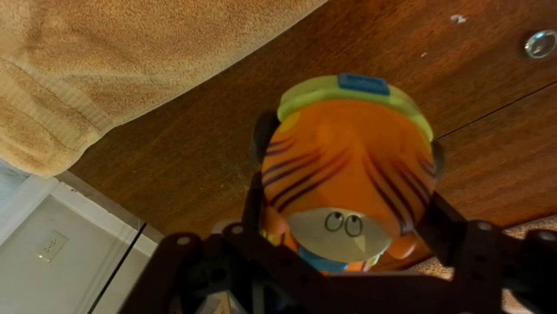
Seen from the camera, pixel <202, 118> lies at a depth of 314 millimetres.
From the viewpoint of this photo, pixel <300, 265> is 91 millimetres away.
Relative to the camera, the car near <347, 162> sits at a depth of 129 millimetres.
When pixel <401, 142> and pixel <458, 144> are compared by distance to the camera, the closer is pixel <401, 142>.
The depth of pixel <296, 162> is 134 millimetres.
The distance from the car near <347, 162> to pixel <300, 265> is 53 millimetres.
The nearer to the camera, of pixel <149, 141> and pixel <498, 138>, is pixel <498, 138>.
